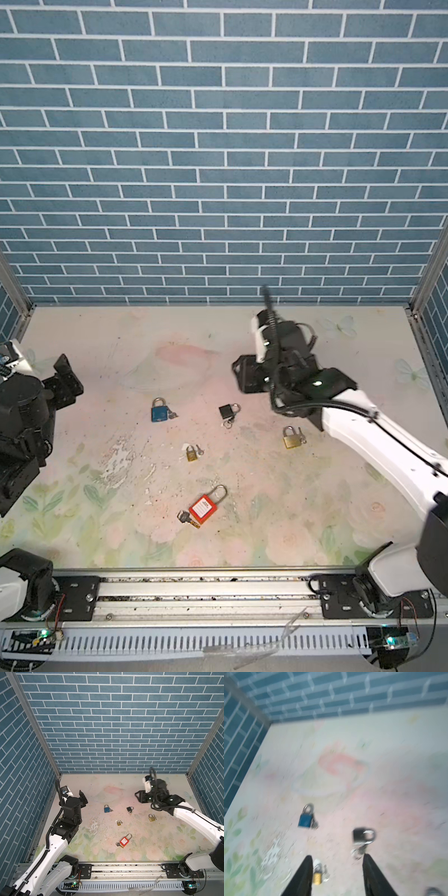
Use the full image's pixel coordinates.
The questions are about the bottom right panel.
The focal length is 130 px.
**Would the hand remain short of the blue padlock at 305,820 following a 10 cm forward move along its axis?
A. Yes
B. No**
A

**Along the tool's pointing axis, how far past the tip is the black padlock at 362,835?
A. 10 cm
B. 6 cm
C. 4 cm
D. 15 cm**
D

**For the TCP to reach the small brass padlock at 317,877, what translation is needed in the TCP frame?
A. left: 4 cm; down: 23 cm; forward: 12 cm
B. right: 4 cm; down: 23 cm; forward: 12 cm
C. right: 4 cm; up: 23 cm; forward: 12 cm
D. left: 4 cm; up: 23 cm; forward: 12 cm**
A

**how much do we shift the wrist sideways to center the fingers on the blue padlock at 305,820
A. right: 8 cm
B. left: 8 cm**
B

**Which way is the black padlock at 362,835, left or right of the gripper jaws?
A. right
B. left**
A

